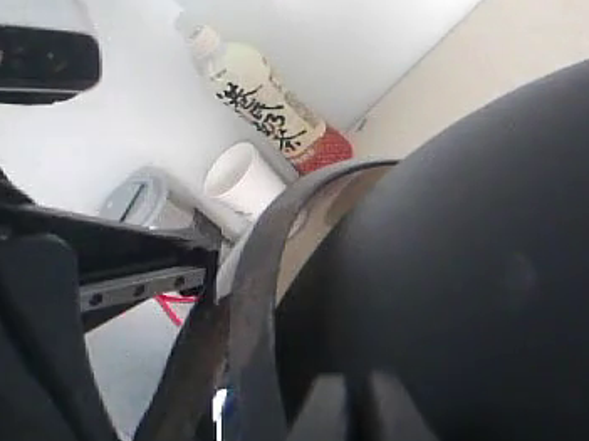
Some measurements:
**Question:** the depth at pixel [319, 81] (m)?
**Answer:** 0.893 m

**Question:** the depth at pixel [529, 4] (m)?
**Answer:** 0.837 m

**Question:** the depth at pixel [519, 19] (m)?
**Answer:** 0.834 m

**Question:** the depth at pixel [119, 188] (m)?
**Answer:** 0.877 m

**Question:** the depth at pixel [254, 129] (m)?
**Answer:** 0.893 m

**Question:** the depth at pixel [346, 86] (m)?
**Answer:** 0.906 m

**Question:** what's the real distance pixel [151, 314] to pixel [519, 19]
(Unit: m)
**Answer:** 0.513 m

